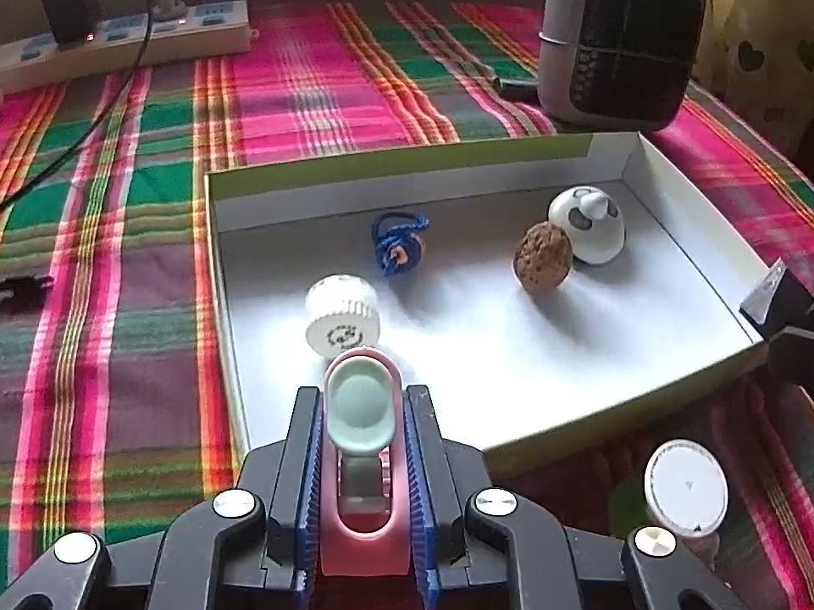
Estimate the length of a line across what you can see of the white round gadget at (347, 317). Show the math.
True size ~ 2.5 cm
Opposite edges: (307, 317), (379, 317)
Apparent size = 379 - 307 = 72 px
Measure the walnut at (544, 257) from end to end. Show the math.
True size ~ 2.9 cm
Opposite edges: (527, 290), (560, 228)
Apparent size = sqrt((560 - 527)**2 + (290 - 228)**2) = 70 px
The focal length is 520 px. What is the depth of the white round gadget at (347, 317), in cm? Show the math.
Depth = focal length * true size / apparent size = 520 * 2.5 / 72 = 18.1 cm
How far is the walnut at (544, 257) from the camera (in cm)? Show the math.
Depth = focal length * true size / apparent size = 520 * 2.9 / 70 = 21.5 cm
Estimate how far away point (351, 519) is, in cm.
9.6
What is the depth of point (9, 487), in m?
0.146
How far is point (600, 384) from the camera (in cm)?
19.1
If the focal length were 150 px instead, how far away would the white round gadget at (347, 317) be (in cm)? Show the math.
Depth = focal length * true size / apparent size = 150 * 2.5 / 72 = 5.2 cm
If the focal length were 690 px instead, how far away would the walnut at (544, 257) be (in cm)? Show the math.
Depth = focal length * true size / apparent size = 690 * 2.9 / 70 = 28.6 cm
